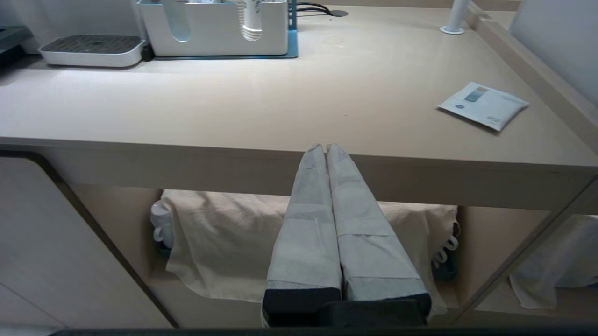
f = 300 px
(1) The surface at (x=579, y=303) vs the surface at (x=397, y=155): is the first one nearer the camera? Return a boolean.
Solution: false
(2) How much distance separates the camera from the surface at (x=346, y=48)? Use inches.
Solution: 26.2
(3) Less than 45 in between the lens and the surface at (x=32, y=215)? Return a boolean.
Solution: true
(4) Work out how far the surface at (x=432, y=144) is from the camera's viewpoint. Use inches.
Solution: 16.8
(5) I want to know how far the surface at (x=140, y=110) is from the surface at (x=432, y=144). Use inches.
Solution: 17.6
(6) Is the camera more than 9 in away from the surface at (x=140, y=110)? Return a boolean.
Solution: true
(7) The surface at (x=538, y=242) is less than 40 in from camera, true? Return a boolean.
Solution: true
